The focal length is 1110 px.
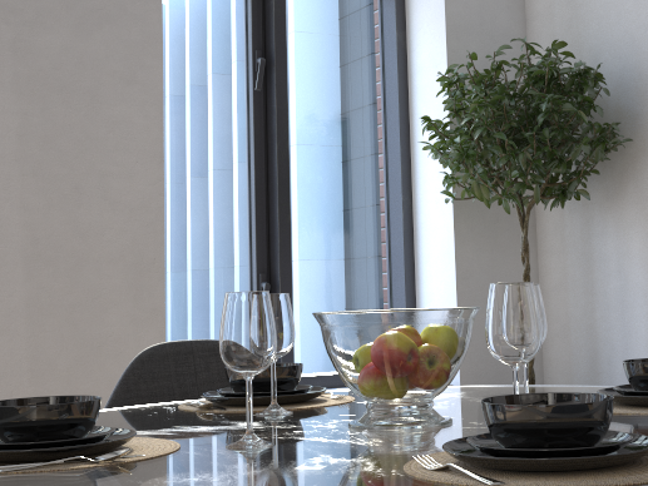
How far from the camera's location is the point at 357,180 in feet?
16.9

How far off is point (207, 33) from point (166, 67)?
0.83 ft

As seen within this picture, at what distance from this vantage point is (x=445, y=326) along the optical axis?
174 centimetres

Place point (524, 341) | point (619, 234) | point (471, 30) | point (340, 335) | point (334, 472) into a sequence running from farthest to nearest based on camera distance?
point (471, 30), point (619, 234), point (340, 335), point (524, 341), point (334, 472)

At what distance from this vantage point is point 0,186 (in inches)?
157

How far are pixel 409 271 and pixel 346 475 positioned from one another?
12.5 feet

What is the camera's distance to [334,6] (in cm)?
516

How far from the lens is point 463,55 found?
16.1 ft

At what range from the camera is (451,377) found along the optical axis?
1.79m

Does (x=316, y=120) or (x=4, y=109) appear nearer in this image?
(x=4, y=109)

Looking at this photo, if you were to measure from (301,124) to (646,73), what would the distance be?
1.56 metres

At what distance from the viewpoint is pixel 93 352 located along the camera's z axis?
13.5 feet

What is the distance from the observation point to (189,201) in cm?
480

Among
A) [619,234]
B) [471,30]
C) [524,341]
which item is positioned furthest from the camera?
[471,30]

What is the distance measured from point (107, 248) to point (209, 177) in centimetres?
81

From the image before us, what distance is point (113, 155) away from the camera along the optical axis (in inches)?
165

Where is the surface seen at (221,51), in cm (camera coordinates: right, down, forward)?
(-45, -84, 490)

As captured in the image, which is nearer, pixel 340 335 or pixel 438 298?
pixel 340 335

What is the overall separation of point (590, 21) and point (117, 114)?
79.9 inches

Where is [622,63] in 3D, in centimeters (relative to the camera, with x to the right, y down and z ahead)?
(123, -74, 449)

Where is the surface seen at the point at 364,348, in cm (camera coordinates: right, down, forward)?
(6, 16, 174)

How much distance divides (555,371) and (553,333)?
165 mm

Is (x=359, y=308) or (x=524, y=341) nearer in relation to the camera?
(x=524, y=341)
